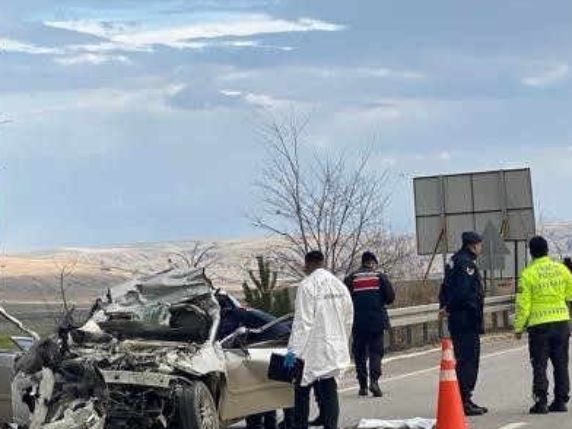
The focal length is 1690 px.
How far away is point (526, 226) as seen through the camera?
35773 mm

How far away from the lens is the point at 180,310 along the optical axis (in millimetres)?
14824

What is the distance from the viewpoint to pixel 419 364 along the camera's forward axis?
83.7 ft

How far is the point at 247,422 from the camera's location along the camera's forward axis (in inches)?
637

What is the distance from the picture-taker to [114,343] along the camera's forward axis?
45.4 ft

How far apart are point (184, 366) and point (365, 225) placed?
85.5 feet

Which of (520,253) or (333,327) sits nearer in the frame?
(333,327)

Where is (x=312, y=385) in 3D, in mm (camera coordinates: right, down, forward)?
(230, 1457, 14313)

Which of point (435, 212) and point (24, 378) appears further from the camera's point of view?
point (435, 212)

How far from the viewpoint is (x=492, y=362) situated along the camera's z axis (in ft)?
82.5

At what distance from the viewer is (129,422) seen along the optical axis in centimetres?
1382

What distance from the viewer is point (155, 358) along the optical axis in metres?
13.9

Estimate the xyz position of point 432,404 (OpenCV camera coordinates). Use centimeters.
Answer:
(159, 206, 1825)

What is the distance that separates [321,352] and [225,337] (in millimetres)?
1705

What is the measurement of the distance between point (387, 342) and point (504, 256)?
4.68 metres

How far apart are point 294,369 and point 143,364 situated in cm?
160

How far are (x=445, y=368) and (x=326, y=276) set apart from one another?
1.42 meters

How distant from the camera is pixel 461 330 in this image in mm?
17443

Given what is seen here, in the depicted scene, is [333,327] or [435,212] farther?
[435,212]

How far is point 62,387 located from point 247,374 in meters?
2.58

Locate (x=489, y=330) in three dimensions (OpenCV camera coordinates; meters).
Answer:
(4.40, 2.51, 36.40)
